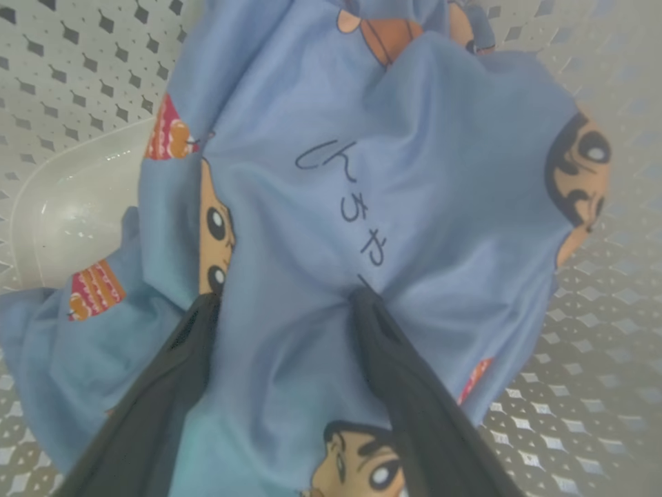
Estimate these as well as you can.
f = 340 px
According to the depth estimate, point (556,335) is 167 millimetres from the camera.
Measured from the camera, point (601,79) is 132 millimetres away.
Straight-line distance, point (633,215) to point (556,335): 62 millimetres.
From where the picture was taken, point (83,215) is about 142 millimetres away.
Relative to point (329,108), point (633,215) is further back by 35 millimetres.
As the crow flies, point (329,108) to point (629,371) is 153 millimetres.
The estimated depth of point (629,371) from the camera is 141 millimetres.
